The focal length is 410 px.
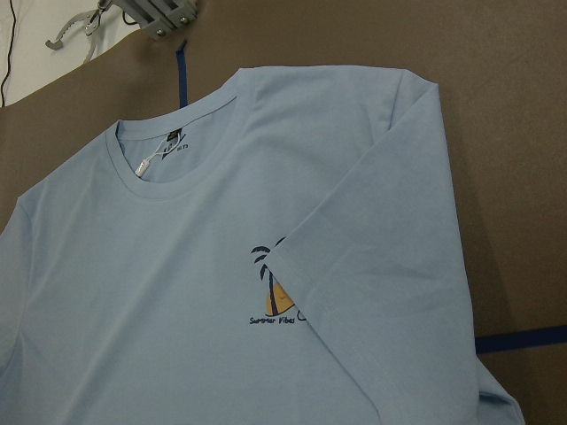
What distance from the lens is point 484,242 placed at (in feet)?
0.901

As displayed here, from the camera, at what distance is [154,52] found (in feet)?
1.554

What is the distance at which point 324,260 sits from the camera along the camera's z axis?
0.318 meters

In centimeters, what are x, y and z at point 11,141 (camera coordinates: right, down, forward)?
(-37.6, -9.6, 56.1)

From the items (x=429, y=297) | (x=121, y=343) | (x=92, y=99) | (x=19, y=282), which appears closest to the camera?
(x=429, y=297)

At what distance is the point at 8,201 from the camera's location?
1.728 ft

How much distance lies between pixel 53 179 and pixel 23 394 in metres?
0.241

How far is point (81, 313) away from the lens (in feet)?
1.367

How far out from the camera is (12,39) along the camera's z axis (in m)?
0.857

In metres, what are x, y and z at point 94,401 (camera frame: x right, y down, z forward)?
(-0.176, 0.177, 0.379)

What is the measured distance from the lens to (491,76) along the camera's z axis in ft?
0.991

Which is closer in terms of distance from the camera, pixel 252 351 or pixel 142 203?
pixel 252 351

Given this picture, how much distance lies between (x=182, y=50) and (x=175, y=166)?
0.453ft

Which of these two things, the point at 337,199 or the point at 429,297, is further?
the point at 337,199

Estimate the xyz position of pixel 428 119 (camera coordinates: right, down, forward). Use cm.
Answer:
(10.9, -7.0, 31.1)

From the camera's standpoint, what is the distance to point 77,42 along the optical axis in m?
0.744

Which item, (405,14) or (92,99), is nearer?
(405,14)

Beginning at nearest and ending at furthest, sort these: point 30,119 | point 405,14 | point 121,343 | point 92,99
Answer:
point 405,14 < point 121,343 < point 92,99 < point 30,119

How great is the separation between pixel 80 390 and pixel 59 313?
0.086 metres

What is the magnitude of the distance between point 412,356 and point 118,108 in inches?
16.16

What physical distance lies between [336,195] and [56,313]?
0.325 m

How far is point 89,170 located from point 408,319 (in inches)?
15.08

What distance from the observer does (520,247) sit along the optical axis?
10.41 inches
